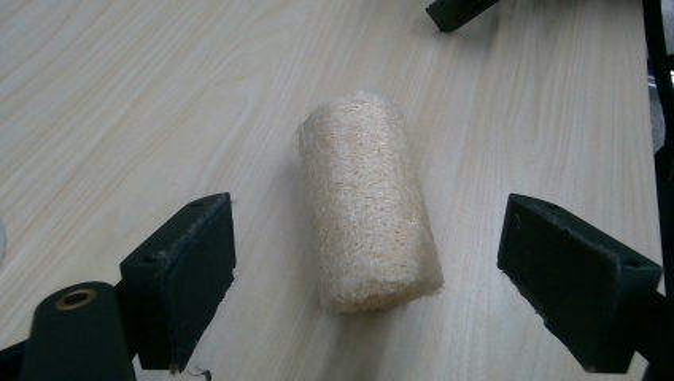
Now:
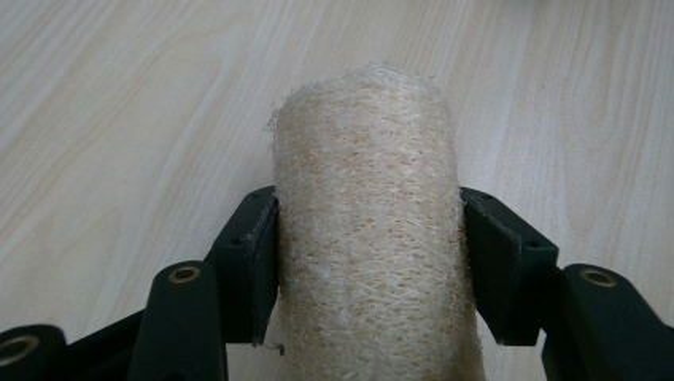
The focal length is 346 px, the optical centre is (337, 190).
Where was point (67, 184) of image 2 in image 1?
[129, 186]
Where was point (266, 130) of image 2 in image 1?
[282, 146]
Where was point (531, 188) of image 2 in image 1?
[484, 189]
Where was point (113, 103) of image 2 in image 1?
[166, 128]
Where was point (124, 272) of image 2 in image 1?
hidden
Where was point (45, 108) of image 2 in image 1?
[113, 131]
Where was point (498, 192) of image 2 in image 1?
[459, 192]
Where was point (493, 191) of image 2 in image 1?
[455, 191]
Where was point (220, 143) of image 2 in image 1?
[247, 157]
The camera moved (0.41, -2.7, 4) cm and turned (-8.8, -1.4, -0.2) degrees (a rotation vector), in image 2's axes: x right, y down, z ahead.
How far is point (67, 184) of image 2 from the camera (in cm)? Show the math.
Same point in image 1: (129, 186)
Lens distortion: small
Without the rotation = (129, 186) rotated by (8.8, 1.4, 0.2) degrees = (138, 132)
Disparity in x = 138 - 67 = 71 px
Pixels from centre = 138 - 337 = -199 px
Depth = (focal length * move right - pixels from centre * move ahead) / disparity = (346 * 0.41 - (-199) * 4) / 71 = (141.86 - (-796)) / 71 = 937.86 / 71 = 13.2 cm
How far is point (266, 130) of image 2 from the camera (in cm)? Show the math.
Same point in image 1: (282, 146)
Lens distortion: small
Without the rotation = (282, 146) rotated by (8.8, 1.4, 0.2) degrees = (289, 91)
Disparity in y = 91 - 130 = -39 px
Pixels from centre = 91 - 190 = -99 px
Depth = (focal length * move down - pixels from centre * move ahead) / disparity = (346 * (-2.7) - (-99) * 4) / (-39) = (-934.2 - (-396)) / (-39) = -538.2 / (-39) = 13.8 cm
